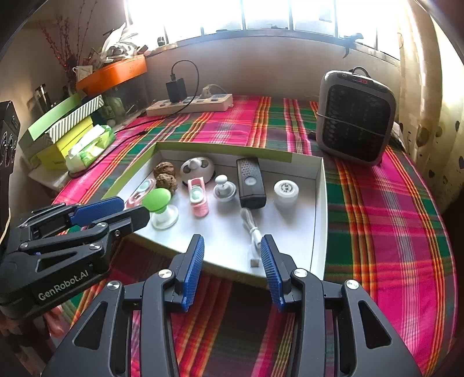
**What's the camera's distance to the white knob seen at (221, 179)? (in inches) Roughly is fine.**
About 7 in.

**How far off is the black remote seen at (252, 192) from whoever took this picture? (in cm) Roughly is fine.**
About 18 cm.

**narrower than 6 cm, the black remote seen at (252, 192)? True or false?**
True.

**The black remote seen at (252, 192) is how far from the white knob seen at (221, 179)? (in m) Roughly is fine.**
About 0.03 m.

